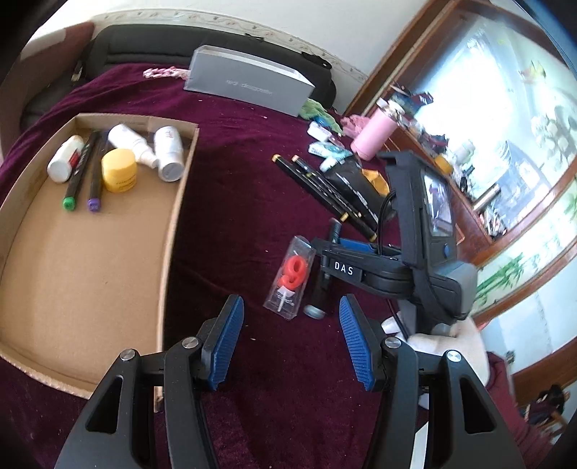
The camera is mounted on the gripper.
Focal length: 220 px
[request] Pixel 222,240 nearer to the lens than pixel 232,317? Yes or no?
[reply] no
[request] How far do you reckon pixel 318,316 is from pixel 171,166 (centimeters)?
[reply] Pixel 171,166 lies at a distance from pixel 318,316 of about 21.4 cm.
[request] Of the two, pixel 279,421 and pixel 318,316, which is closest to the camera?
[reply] Of pixel 318,316 and pixel 279,421, the one nearer the lens is pixel 279,421.
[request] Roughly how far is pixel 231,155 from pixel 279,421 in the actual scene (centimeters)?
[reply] In the real scene, pixel 231,155 and pixel 279,421 are separated by 32.2 cm, point to point.
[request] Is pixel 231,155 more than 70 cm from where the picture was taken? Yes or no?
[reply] no
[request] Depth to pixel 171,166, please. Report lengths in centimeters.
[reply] The distance between the camera and pixel 171,166 comes out to 19.8 cm.
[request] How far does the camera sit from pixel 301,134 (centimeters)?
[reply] From where the picture was taken, pixel 301,134 is about 44.6 cm away.
